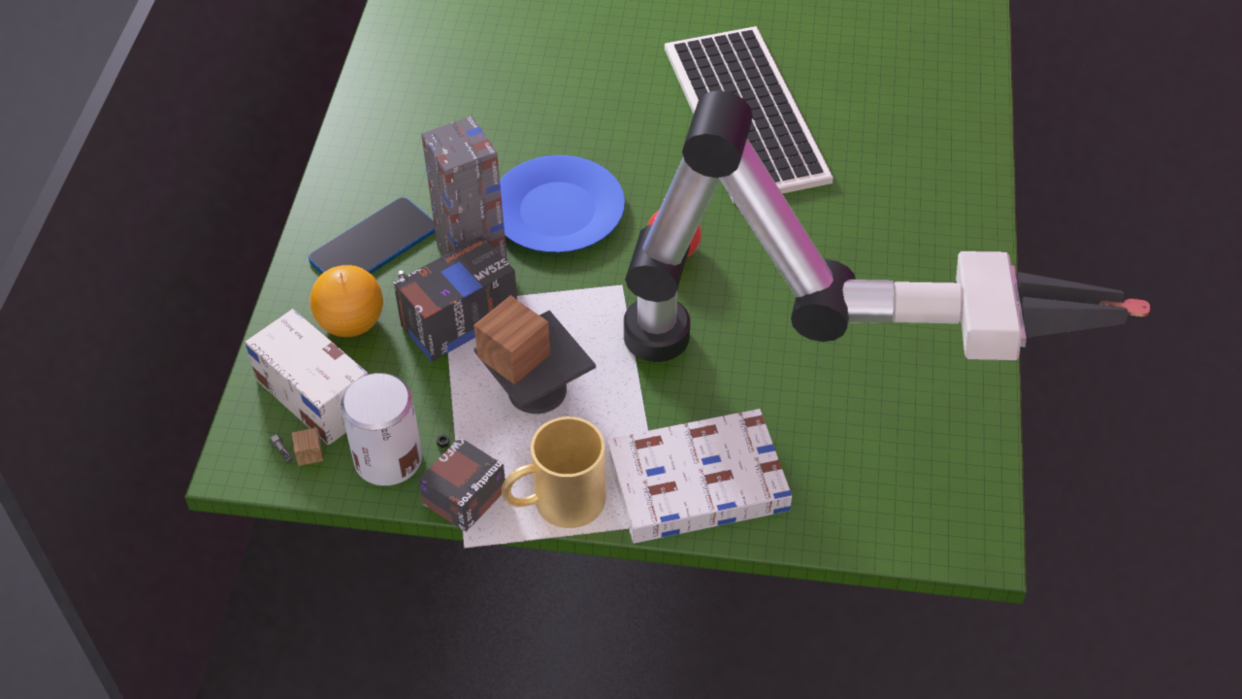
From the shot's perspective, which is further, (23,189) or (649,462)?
(23,189)

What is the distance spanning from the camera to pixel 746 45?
2.143m

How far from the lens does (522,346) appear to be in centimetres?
168.6

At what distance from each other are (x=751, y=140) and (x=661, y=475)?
536 mm

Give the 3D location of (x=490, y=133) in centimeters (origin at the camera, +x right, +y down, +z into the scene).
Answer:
(-16.9, -27.9, 205.9)

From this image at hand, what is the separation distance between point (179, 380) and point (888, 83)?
1.045 meters

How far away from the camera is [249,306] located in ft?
8.083

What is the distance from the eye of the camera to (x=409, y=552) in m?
2.557

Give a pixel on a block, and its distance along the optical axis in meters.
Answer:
(512, 339), 1.686 meters

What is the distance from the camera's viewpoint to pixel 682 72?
6.922 ft

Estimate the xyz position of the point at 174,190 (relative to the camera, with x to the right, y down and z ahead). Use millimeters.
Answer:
(-592, -210, 2109)

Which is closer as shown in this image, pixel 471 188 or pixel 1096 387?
pixel 471 188

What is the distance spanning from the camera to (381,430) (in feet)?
5.359

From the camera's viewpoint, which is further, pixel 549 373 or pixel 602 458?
pixel 549 373

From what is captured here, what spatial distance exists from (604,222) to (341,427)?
422mm

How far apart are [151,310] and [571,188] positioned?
1.889ft

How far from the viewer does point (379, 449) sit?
5.442ft

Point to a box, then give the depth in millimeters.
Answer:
(464,185), 1778 millimeters

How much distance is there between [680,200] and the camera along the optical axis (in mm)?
1626
